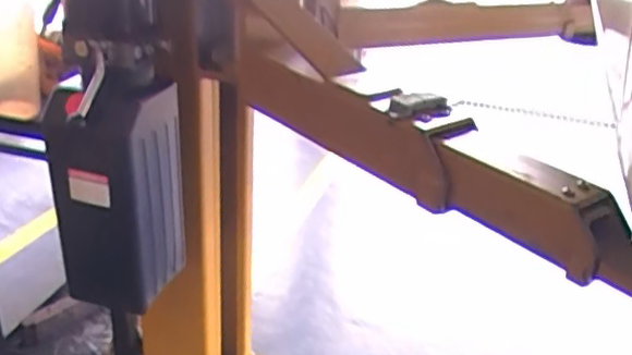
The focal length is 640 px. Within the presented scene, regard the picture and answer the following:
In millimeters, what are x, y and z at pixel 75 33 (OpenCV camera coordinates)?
(-403, -242, 1068)

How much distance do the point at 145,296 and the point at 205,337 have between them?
383 millimetres

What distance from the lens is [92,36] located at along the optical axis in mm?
1041

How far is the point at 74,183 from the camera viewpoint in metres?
1.127

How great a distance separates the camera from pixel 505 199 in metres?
0.726

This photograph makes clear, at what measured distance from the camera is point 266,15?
1.105 meters

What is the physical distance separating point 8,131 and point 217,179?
53.7cm

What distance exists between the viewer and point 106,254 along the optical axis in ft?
3.840

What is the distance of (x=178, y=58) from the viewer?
45.81 inches

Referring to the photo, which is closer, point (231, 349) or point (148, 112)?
point (148, 112)

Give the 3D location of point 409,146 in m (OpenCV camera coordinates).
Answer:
(0.119, -0.040, 0.814)

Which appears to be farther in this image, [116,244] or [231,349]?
[231,349]

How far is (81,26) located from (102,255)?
41.2 cm

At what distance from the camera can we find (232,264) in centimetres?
165.9

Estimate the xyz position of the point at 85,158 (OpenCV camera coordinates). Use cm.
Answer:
(-39.8, -3.3, 110.0)

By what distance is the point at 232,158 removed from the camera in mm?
1529

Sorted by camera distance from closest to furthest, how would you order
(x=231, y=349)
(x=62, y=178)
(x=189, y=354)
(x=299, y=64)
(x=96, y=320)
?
(x=299, y=64)
(x=62, y=178)
(x=189, y=354)
(x=231, y=349)
(x=96, y=320)

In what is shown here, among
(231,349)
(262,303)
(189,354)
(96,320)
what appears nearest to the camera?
(189,354)

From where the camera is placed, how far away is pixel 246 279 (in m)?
1.784

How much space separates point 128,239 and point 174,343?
1.667 feet

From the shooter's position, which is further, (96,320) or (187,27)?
(96,320)

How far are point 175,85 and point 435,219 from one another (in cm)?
150.7

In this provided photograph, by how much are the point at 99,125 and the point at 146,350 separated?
0.746 m
